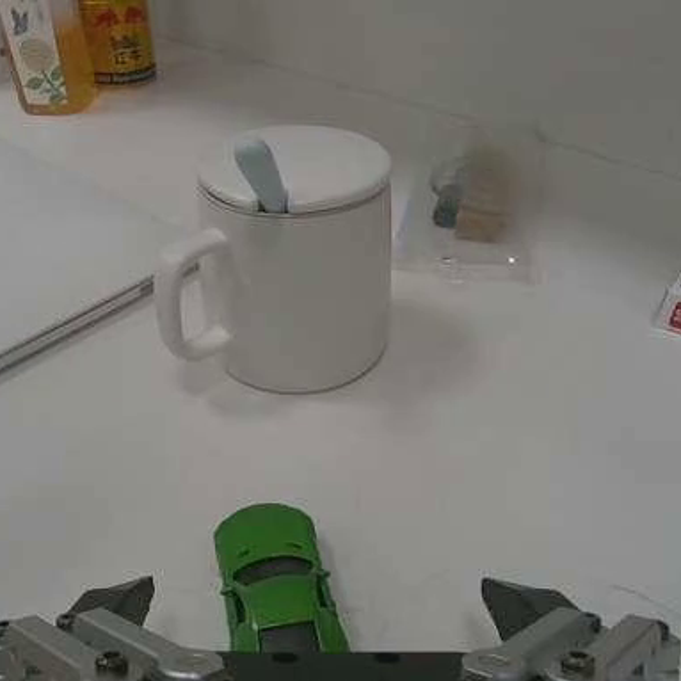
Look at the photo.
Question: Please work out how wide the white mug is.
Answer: Maybe 0.103 m.

